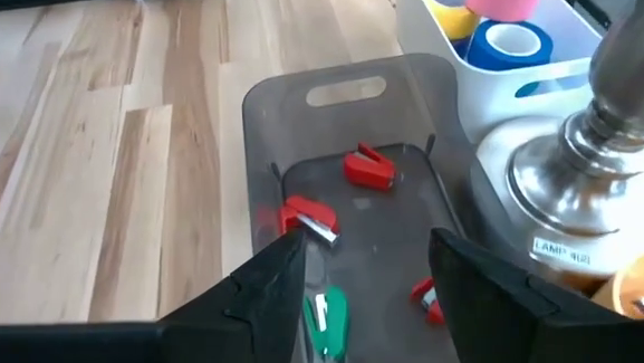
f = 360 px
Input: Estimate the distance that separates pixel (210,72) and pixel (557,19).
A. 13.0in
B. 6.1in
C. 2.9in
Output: A.
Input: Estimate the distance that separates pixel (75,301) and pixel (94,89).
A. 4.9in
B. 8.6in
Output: B.
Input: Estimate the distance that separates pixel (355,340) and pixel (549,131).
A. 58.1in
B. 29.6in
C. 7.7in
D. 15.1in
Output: C.
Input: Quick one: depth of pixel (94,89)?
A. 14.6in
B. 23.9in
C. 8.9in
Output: A.
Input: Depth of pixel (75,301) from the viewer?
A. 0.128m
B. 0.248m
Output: B.
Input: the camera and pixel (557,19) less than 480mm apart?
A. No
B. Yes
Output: B.
